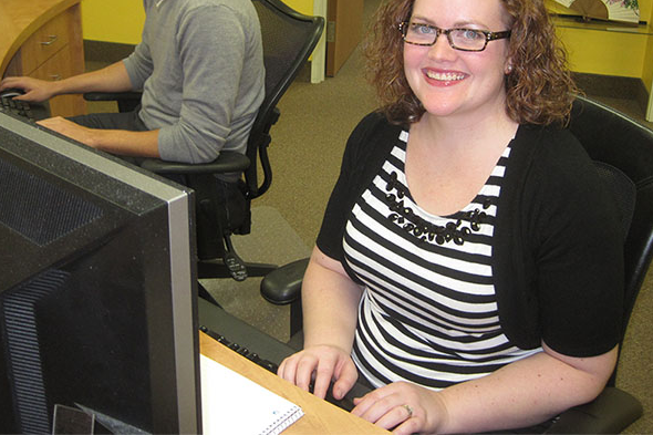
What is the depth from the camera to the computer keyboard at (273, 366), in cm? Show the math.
Edge pixels: (201, 325), (354, 401)
Real size parallel to the image plane ~ 24.1 cm
Apparent size = sqrt((354 - 201)**2 + (401 - 325)**2) = 171 px
Focal length ~ 810 px
Distance = focal length * real size / apparent size = 810 * 24.1 / 171 = 114.2 cm
